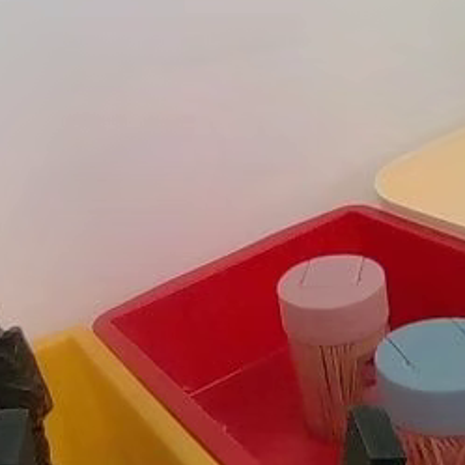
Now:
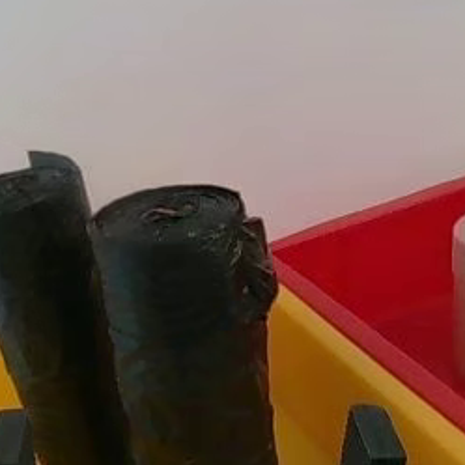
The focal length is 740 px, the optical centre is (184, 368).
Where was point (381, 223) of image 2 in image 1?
[221, 278]
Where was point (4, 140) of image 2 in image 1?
out of view
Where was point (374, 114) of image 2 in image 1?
[213, 166]
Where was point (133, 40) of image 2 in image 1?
out of view
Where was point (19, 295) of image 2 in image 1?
out of view
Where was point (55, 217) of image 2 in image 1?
out of view
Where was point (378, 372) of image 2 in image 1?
[194, 451]
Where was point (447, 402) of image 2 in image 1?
out of view
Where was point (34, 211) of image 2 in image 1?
out of view
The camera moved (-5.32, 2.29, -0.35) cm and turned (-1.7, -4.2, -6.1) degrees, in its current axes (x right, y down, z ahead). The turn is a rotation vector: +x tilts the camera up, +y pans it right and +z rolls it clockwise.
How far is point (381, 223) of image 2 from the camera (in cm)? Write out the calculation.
Same point in image 1: (221, 278)
Lens distortion: small
With the camera's turn undone = (221, 278) rotated by (1.7, 4.2, 6.1) degrees = (287, 262)
Shift in x = 287 − 381 = -94 px
Pixels from centre = 287 − 184 = 103 px
Depth = (focal length × move right − pixels from centre × move ahead) ÷ shift = (740 × (-5.32) − 103 × (-0.35)) ÷ (-94) = (-3936.8 − (-36.05)) ÷ (-94) = -3900.75 ÷ (-94) = 41.5 cm
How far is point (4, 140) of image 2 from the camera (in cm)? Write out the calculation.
Same point in image 1: out of view, so can't triangulate
Depth ≈ 40.5 cm
